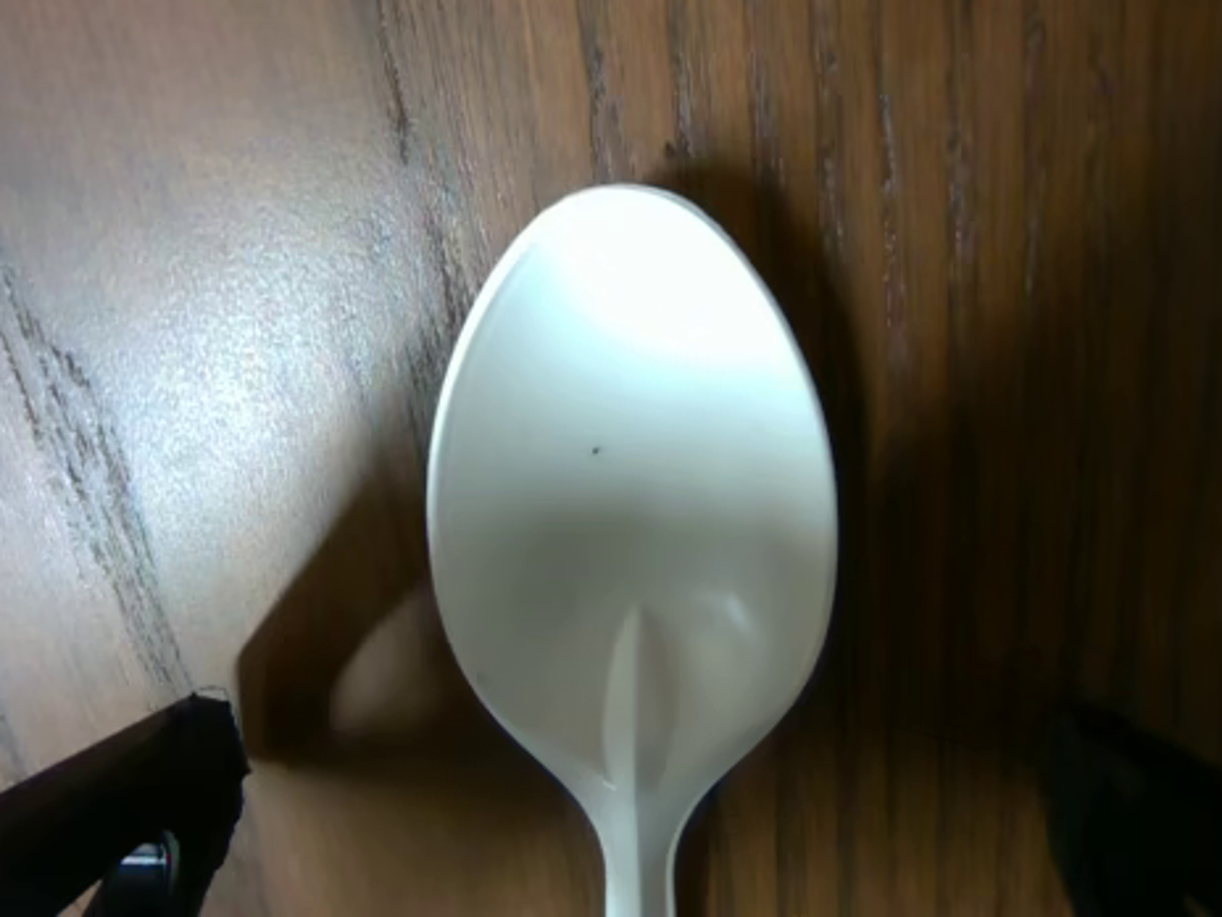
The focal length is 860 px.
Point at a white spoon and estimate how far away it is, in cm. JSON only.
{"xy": [633, 491], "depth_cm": 7.9}
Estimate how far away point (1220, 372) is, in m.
0.082
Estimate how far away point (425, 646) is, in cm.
9.4
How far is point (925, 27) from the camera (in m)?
0.073
